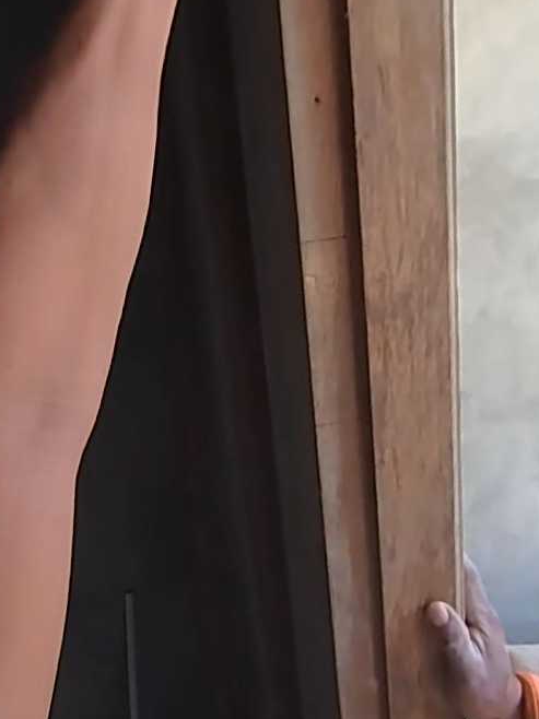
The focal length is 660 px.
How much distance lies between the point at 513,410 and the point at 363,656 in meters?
1.138

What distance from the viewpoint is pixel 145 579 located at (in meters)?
1.441

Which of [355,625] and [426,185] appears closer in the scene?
[426,185]

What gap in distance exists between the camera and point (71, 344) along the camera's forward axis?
259 millimetres

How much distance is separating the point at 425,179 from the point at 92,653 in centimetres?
136.8

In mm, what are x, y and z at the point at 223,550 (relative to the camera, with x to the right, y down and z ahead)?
(-103, 427, 1452)

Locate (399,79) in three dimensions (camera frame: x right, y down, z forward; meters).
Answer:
(0.076, -0.166, 0.415)

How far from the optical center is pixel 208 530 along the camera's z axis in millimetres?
1443

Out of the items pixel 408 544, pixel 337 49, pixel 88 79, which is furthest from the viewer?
pixel 408 544

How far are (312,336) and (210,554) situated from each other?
1.101 metres

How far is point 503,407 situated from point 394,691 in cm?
112.3

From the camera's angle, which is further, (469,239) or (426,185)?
(469,239)

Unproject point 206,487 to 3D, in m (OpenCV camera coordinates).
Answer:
(-0.141, 0.286, 1.446)

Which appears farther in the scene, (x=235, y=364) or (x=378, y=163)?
(x=235, y=364)

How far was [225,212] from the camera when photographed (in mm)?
1347

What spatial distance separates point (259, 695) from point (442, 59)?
4.473 ft

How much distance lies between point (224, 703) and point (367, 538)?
1.146 meters

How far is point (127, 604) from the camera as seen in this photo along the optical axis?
4.723 ft

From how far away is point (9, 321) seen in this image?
0.238 meters

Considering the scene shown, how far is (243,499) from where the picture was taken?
1443 mm

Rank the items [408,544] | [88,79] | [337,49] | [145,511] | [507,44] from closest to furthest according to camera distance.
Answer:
[88,79]
[337,49]
[408,544]
[507,44]
[145,511]

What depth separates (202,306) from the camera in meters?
1.425

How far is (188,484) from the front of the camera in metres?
1.451
